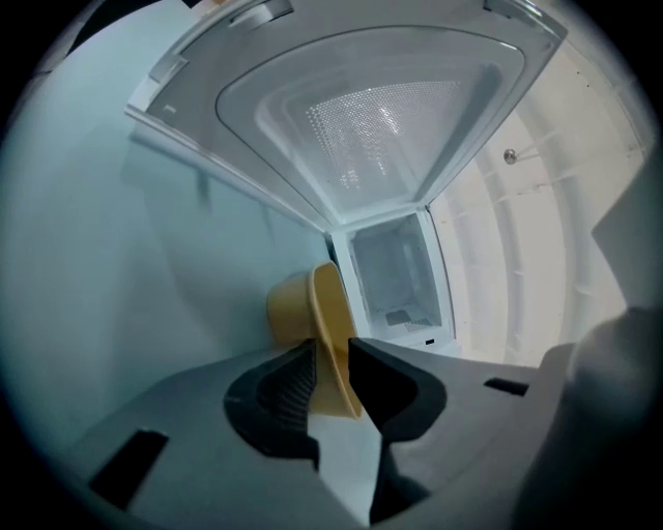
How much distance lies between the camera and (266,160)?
100 millimetres

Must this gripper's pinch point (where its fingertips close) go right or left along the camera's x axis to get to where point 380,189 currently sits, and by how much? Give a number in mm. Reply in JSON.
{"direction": "right", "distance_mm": 62}

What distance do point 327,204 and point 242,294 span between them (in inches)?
6.35

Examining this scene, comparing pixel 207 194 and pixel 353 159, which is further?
pixel 353 159

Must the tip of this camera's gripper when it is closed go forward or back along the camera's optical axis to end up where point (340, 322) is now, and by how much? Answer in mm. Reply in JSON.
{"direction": "forward", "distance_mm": 83}

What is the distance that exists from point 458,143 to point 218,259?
9.44 inches

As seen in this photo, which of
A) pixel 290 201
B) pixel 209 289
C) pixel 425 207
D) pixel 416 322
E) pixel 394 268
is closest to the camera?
pixel 209 289

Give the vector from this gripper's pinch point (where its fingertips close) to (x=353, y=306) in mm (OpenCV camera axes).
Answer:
(39, 50, 250)

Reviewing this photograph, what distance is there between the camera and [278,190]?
0.472ft

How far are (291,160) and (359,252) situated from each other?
49.7 cm

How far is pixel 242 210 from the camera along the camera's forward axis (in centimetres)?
12.2

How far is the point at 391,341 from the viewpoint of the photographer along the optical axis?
0.34 meters

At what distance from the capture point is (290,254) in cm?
19.1

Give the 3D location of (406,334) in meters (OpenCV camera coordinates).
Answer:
(0.178, 0.176, 0.344)

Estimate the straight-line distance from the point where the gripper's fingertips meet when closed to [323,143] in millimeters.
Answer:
154

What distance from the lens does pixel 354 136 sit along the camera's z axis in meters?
0.11

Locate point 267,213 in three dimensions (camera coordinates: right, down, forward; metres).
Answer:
(-0.072, -0.054, 0.159)

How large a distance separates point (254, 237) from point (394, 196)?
228mm

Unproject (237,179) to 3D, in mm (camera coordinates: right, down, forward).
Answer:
(-79, -69, 108)

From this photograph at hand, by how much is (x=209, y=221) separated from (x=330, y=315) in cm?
16.4

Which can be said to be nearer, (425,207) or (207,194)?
(207,194)

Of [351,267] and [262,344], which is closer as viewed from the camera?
[262,344]

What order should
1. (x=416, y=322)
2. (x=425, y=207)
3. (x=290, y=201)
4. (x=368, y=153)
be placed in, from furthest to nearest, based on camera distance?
(x=416, y=322) > (x=425, y=207) > (x=290, y=201) > (x=368, y=153)

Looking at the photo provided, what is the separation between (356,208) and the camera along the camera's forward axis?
0.27m

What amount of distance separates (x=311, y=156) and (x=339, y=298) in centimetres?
15.8

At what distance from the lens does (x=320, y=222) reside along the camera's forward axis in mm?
270

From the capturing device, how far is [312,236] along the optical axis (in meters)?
0.29
